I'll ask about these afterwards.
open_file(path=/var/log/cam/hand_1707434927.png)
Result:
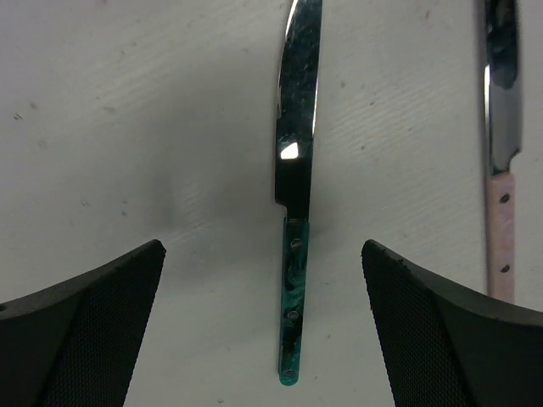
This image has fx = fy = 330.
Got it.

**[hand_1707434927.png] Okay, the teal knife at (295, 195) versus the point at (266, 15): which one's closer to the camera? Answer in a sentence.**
The point at (266, 15) is closer.

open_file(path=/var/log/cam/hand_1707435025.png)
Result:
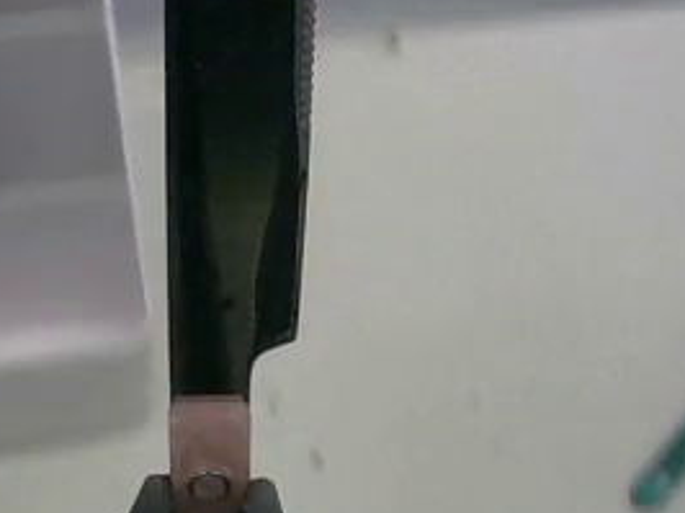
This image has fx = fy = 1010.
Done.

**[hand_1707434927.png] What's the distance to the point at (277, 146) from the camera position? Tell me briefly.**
Around 6.0 in.

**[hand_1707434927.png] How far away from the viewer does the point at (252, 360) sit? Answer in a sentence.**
It's about 8.1 in away.

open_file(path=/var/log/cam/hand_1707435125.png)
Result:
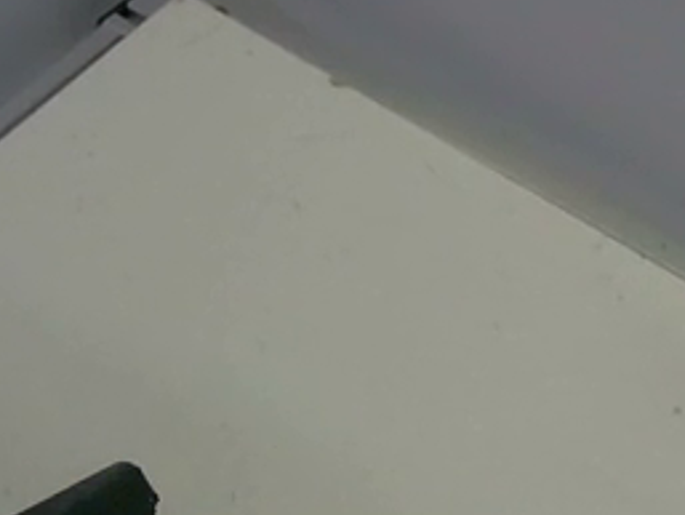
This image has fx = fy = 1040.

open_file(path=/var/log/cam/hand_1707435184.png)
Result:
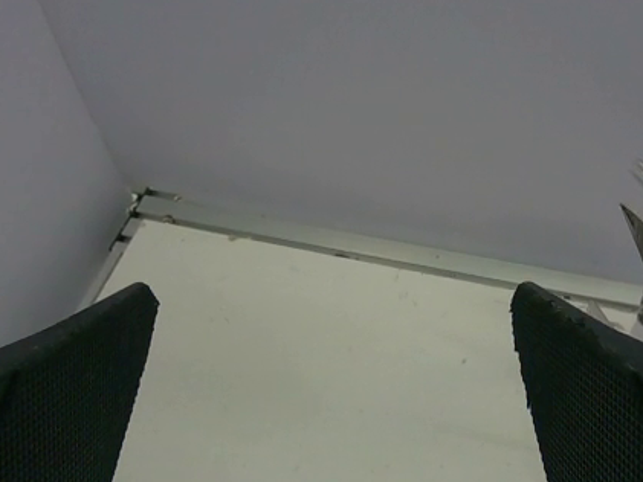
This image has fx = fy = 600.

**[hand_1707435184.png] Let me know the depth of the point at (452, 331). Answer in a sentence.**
It's 18.6 in away.

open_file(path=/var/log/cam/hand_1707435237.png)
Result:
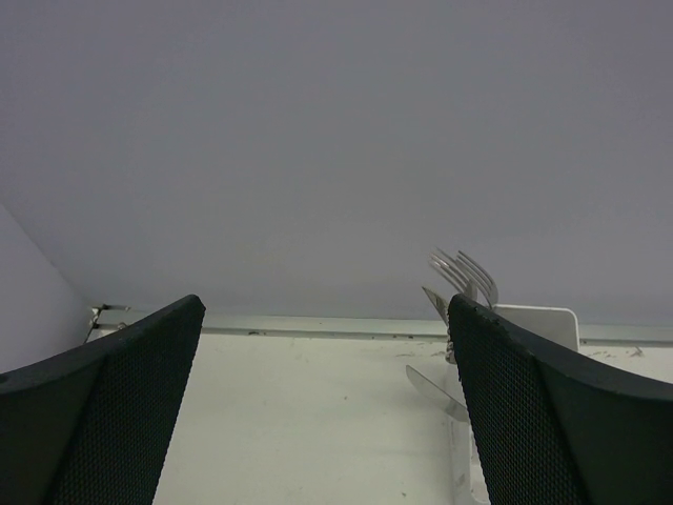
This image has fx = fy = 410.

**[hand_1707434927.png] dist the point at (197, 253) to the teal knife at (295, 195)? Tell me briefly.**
2.3 in

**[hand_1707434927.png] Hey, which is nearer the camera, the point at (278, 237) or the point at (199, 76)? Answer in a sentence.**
The point at (199, 76) sits closer.

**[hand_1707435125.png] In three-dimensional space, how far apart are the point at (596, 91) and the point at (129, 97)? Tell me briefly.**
Roughly 8.6 in in a straight line.

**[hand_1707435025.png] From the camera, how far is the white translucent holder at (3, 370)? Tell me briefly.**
Roughly 12.1 in.

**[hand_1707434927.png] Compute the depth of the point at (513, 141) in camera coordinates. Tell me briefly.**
Looks like 6.3 in.

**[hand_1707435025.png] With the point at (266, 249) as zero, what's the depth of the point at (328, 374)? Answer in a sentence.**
The point at (328, 374) is farther by 10.8 in.

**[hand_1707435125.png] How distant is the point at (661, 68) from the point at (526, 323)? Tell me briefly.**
About 5.4 in apart.

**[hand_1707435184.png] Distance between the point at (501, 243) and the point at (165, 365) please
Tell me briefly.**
Looks like 11.7 in.

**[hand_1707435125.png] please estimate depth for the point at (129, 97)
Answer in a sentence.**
I'd say 19.8 in.

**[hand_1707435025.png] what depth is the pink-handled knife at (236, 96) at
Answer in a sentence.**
Its depth is about 4.7 in.

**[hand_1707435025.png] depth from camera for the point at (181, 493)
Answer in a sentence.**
The depth is 5.1 in.

